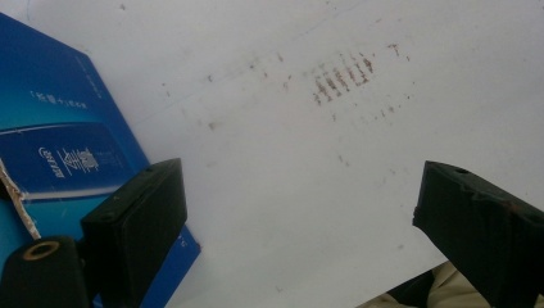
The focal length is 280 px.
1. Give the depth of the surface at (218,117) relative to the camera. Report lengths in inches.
Its depth is about 12.0 inches.
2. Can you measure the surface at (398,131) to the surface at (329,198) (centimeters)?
Straight line: 10.6 centimeters.
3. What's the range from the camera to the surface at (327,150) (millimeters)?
Its depth is about 308 millimeters.
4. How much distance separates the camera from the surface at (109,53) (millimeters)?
298 millimeters from the camera.
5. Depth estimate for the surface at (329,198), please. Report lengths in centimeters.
Approximately 31.2 centimeters.
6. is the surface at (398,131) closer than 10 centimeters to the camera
no
